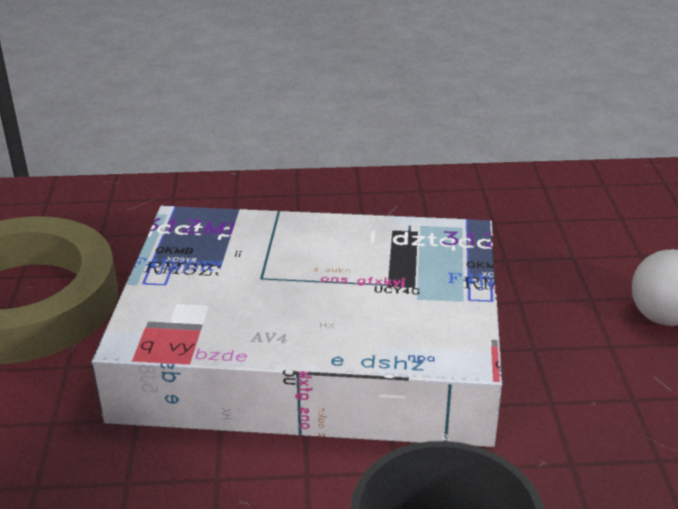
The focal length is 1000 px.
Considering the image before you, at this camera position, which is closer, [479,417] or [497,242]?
[479,417]

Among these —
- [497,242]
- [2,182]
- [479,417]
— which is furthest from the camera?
[2,182]

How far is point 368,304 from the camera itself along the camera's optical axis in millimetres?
513

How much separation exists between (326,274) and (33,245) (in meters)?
0.195

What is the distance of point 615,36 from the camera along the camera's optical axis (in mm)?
2623

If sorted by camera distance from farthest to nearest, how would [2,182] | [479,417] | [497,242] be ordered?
[2,182]
[497,242]
[479,417]

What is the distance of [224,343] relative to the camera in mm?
488

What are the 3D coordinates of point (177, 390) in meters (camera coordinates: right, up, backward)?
(-0.079, -0.066, -0.484)

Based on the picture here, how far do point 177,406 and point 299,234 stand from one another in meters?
0.128

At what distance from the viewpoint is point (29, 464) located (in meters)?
0.481

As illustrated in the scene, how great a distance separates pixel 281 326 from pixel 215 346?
1.39 inches

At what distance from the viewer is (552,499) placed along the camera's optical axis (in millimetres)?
461

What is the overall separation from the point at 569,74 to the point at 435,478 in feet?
7.198

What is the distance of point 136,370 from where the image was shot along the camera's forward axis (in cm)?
48.0

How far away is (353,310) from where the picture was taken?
509mm

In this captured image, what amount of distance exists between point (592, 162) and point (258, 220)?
27.2 cm

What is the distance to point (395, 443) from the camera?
490 mm

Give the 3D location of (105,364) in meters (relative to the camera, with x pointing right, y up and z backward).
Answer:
(-0.112, -0.053, -0.479)

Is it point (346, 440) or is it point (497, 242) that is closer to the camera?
point (346, 440)

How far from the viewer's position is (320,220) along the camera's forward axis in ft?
1.897

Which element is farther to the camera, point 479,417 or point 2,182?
point 2,182

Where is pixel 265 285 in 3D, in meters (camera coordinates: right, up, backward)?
(-0.039, -0.016, -0.527)

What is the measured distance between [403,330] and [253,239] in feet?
0.376
